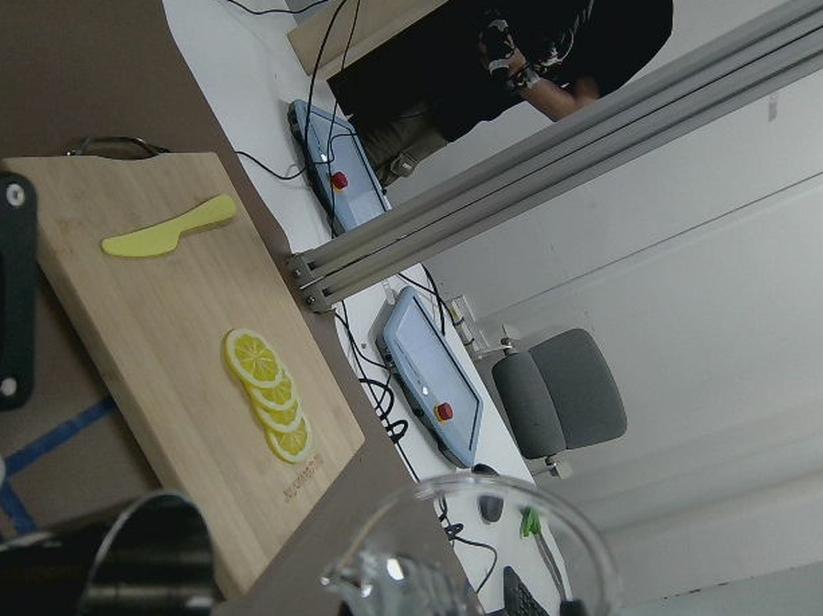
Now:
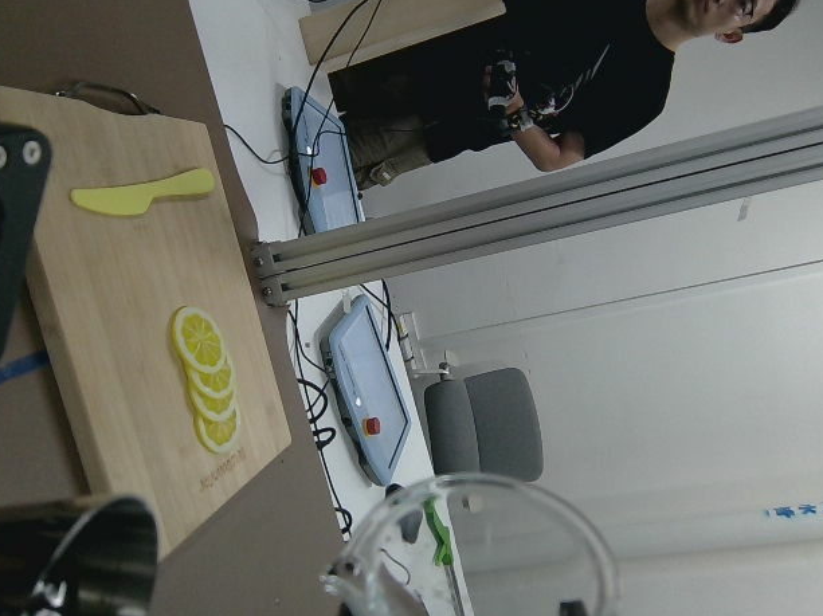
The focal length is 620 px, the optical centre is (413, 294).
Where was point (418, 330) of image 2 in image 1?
[472, 311]
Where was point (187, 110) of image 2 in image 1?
[194, 143]
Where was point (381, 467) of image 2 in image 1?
[462, 450]
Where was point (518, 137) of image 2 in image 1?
[529, 95]
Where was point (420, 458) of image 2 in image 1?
[499, 434]
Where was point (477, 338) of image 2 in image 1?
[533, 307]
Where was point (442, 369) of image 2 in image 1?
[504, 345]
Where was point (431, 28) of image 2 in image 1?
[416, 9]
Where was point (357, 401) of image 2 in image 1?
[424, 390]
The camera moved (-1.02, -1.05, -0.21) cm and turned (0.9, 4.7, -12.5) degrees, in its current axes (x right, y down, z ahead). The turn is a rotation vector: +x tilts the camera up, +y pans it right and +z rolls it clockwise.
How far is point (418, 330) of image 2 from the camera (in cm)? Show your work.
Same point in image 1: (472, 311)
Lens distortion: small
With the camera's turn undone = (472, 311) rotated by (-0.9, -4.7, 12.5) degrees = (415, 327)
Parallax in x = 415 - 418 = -3 px, too small to triangulate
Depth by eye: about 270.0 cm
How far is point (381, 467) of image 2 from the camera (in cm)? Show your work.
Same point in image 1: (462, 450)
Lens distortion: small
With the camera's turn undone = (462, 450) rotated by (-0.9, -4.7, 12.5) degrees = (375, 462)
Parallax in x = 375 - 381 = -6 px, too small to triangulate
Depth by eye: about 107.8 cm
